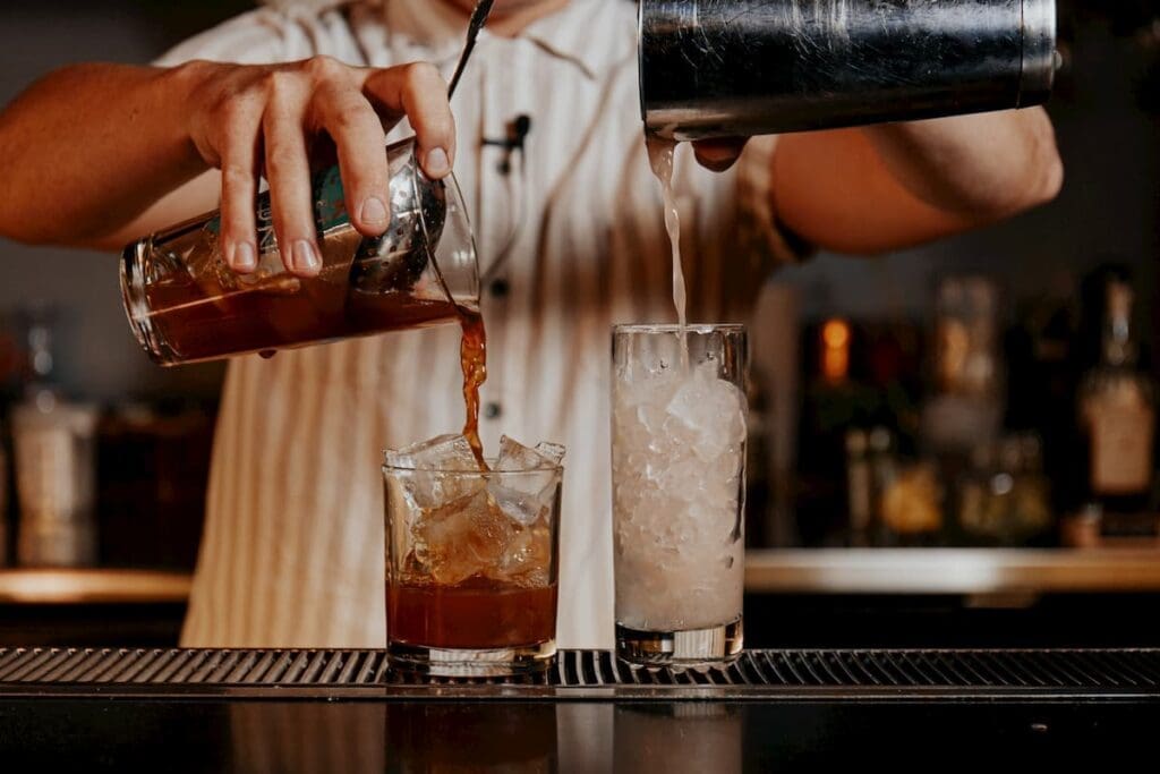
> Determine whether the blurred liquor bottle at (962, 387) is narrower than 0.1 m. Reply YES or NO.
YES
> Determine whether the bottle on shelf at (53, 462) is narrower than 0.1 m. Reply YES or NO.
YES
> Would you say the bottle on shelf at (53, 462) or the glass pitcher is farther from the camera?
the bottle on shelf
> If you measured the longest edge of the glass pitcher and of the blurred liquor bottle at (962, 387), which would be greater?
The blurred liquor bottle is larger.
